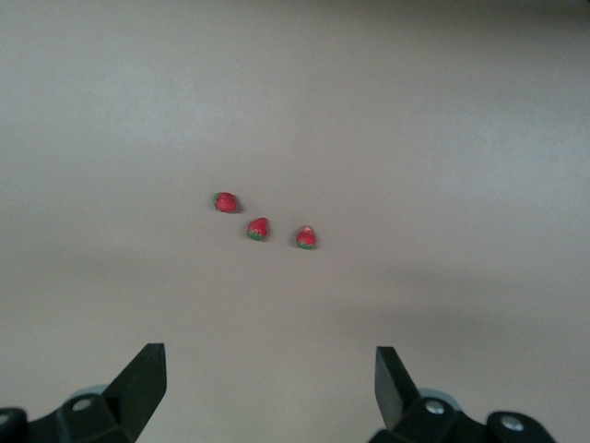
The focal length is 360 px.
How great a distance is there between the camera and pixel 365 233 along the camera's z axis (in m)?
0.59

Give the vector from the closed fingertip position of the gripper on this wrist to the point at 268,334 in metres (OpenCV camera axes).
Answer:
(-0.039, 0.133, 0.452)

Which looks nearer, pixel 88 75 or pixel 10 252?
pixel 88 75

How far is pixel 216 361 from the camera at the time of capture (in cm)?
62.5

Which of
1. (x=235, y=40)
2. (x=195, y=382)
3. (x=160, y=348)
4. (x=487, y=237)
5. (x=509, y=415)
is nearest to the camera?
(x=509, y=415)

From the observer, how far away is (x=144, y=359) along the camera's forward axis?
0.13m

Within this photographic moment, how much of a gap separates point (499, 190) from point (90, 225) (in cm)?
67.4

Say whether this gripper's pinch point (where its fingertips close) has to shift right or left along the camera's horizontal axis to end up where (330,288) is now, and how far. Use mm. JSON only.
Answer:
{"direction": "right", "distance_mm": 67}

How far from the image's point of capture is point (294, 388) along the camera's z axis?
2.067 feet

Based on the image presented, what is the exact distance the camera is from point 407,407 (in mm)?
111

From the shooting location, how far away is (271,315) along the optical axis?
2.005 feet

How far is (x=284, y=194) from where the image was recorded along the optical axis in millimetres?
580

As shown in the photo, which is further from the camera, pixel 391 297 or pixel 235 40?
pixel 391 297

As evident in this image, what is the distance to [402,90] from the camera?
0.55 meters

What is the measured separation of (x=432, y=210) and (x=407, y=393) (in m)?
0.51

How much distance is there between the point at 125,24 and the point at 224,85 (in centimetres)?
17.6

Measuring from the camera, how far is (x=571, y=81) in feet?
1.79

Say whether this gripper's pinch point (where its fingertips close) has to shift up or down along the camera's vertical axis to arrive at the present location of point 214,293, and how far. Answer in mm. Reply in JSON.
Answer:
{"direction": "down", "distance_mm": 61}

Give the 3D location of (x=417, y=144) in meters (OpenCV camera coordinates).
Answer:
(0.190, -0.124, 0.565)

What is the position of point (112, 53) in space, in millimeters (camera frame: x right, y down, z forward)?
(-287, -264, 550)

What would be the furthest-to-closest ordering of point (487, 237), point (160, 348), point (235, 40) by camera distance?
1. point (487, 237)
2. point (235, 40)
3. point (160, 348)

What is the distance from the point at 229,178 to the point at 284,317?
0.824 ft

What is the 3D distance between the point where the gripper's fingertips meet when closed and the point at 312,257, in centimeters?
43.3

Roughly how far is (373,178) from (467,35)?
0.26 metres

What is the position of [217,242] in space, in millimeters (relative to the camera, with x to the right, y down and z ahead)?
(-133, 32, 594)

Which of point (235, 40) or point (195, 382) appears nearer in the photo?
point (235, 40)

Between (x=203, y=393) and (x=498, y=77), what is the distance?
71.9 cm
